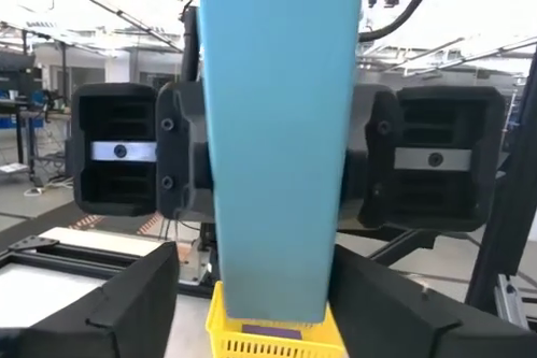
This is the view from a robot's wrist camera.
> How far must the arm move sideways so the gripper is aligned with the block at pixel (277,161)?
0.3 cm to the right
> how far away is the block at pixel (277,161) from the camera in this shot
8.4 cm
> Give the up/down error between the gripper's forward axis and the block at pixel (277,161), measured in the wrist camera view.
3.5 cm up
